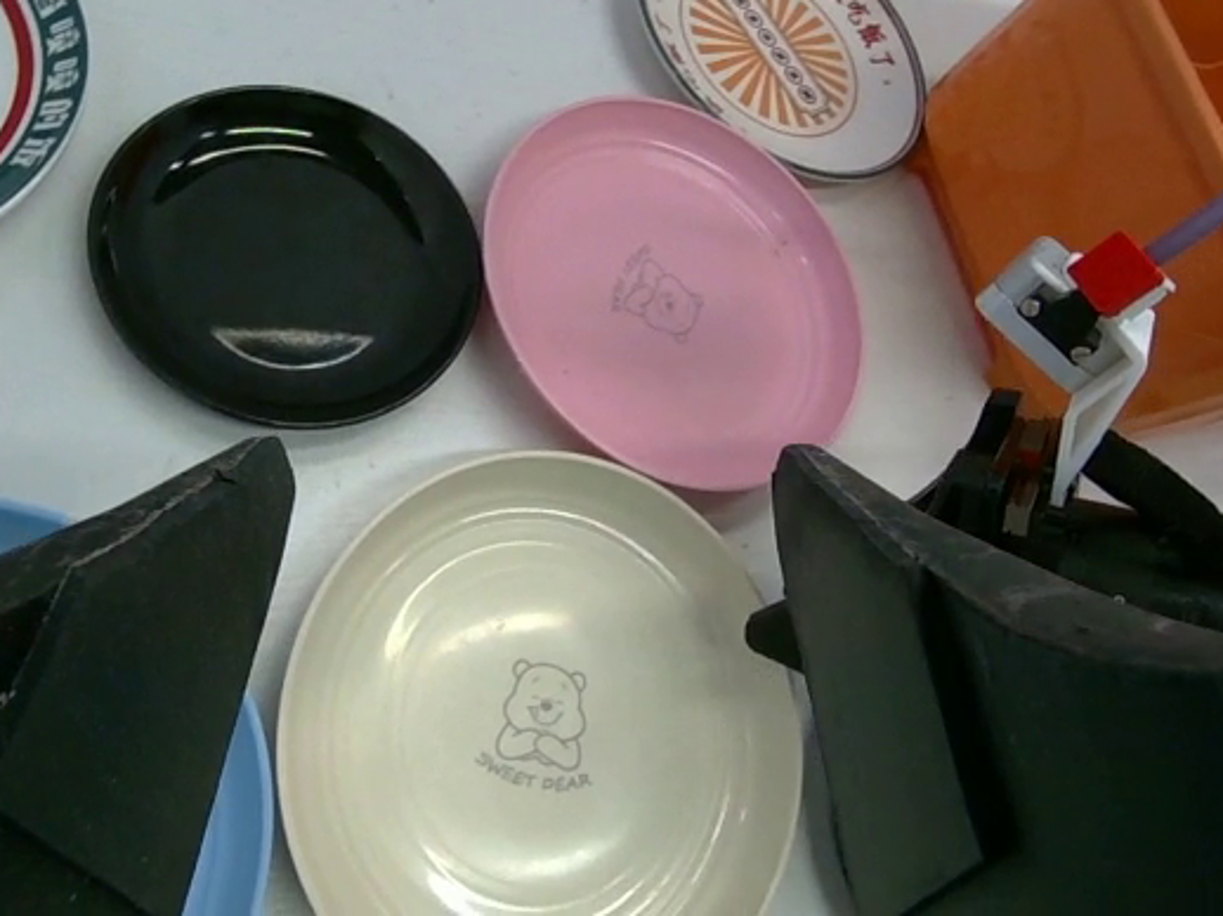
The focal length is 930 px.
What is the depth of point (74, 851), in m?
0.09
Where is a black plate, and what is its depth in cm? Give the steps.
Location: (286, 265)
Opposite edges: (90, 257), (478, 257)
Size in pixels = 478 − 90 = 388 px
Real size ≈ 14.8 cm
Distance = focal length × real size ÷ size in pixels = 930 × 14.8 ÷ 388 = 35.5 cm
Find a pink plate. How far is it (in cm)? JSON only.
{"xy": [676, 301], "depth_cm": 44.9}
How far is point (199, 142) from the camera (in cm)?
37.0
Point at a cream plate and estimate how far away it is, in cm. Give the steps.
Location: (534, 721)
Opposite edges: (284, 684), (787, 684)
Size in pixels = 787 − 284 = 503 px
Real size ≈ 19.7 cm
Distance = focal length × real size ÷ size in pixels = 930 × 19.7 ÷ 503 = 36.4 cm
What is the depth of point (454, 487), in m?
0.36
